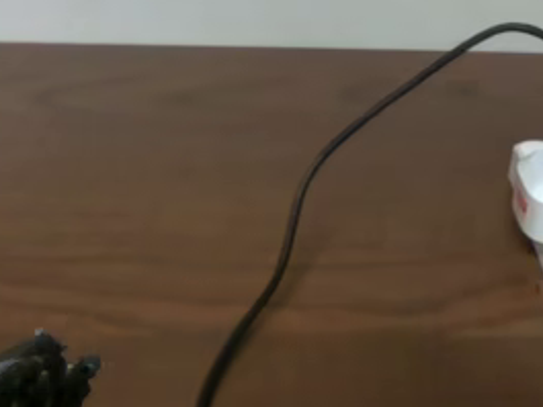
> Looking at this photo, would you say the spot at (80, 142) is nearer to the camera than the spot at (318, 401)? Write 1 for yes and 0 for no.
0
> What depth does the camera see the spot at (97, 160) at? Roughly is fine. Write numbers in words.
forty-seven centimetres
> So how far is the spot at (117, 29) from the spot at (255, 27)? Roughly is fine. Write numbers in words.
twelve centimetres
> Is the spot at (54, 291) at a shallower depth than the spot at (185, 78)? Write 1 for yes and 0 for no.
1
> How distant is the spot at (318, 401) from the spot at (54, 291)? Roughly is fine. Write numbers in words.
sixteen centimetres
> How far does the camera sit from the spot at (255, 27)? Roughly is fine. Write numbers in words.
sixty-one centimetres
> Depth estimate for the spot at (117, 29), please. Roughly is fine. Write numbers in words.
sixty-two centimetres
